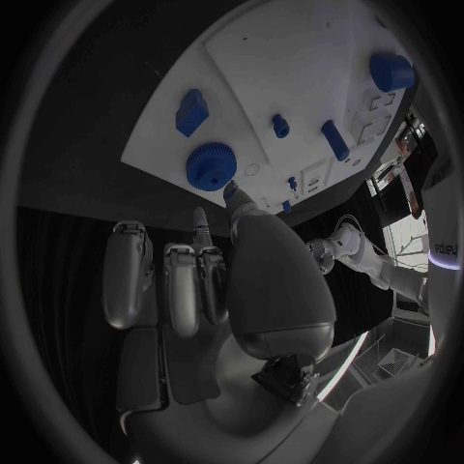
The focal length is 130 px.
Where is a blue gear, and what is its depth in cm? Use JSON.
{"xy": [212, 165], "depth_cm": 12.7}
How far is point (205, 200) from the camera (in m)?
0.222
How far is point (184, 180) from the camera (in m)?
0.158
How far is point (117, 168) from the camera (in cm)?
10.6
